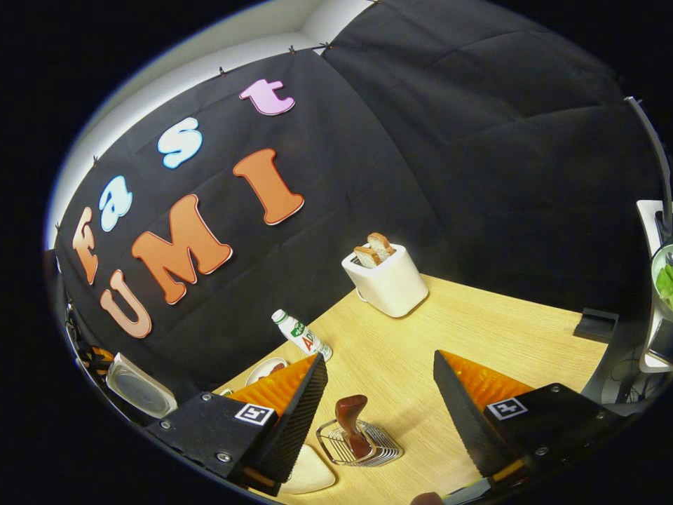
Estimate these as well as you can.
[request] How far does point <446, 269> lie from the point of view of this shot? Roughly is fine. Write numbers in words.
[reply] Thirty-nine inches.
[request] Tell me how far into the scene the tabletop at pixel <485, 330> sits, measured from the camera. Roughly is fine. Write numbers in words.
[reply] Twelve inches.
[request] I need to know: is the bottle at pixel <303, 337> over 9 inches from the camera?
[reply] Yes.
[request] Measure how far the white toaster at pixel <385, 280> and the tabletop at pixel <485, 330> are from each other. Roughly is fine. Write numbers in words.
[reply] Nine inches.
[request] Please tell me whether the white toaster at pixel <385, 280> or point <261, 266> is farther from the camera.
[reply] Point <261, 266>.
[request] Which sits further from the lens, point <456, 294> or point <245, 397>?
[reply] Point <456, 294>.
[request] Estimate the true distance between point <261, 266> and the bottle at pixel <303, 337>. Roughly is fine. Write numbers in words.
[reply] Fifteen inches.
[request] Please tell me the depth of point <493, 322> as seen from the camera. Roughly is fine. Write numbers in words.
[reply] Twelve inches.
